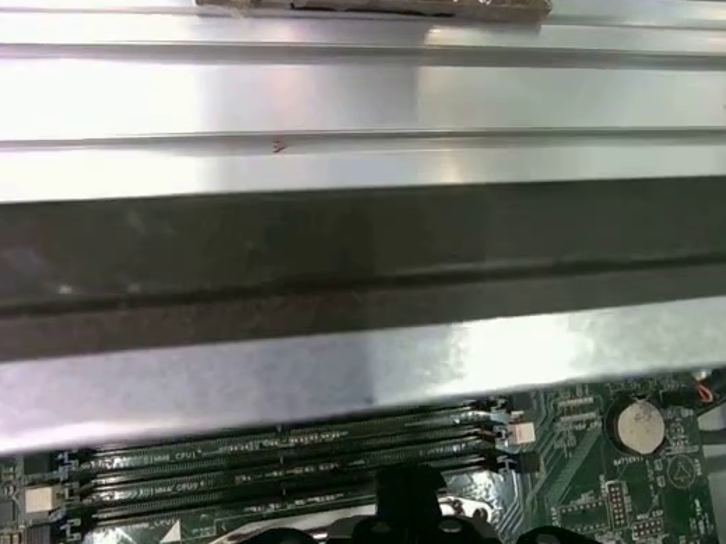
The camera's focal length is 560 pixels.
camera-to-coin battery located at x=639, y=423 distance	20.4 cm
deeper of pixel x=500, y=467 and pixel x=125, y=52	pixel x=125, y=52
the coin battery located at x=639, y=423 to pixel x=581, y=95 straight line	15.2 cm
